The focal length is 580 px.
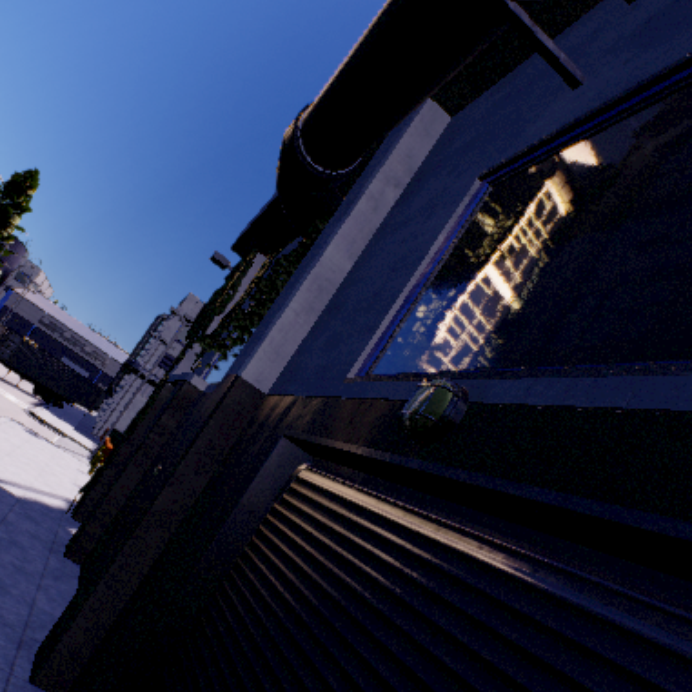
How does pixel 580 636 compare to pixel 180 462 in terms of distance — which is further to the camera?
pixel 180 462

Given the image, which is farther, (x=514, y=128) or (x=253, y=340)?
(x=253, y=340)

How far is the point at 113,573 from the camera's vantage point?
7.07m

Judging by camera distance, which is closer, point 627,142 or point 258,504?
point 627,142

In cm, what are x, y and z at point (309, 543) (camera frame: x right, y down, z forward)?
(-32, 169, 475)

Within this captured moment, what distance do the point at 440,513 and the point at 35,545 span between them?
1119cm

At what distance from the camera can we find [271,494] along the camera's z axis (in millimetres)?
5966

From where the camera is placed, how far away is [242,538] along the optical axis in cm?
581

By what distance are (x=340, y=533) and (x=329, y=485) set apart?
78cm

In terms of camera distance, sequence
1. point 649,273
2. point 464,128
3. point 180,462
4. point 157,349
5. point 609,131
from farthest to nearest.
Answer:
1. point 157,349
2. point 464,128
3. point 180,462
4. point 609,131
5. point 649,273

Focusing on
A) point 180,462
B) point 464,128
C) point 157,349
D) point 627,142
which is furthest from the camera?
point 157,349

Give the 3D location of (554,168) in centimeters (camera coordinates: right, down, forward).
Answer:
(170, -144, 549)

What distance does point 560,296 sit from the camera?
403 cm

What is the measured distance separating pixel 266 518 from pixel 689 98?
4.76m

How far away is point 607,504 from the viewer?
2342mm

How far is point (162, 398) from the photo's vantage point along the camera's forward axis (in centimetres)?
1701

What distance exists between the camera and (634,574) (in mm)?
2542

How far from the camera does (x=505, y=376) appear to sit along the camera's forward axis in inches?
143

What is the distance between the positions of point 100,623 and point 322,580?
14.9 ft

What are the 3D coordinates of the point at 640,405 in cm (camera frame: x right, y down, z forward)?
(123, 28, 268)

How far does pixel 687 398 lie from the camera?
2522 mm

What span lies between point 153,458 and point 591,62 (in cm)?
1095

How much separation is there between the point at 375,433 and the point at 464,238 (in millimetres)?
2508
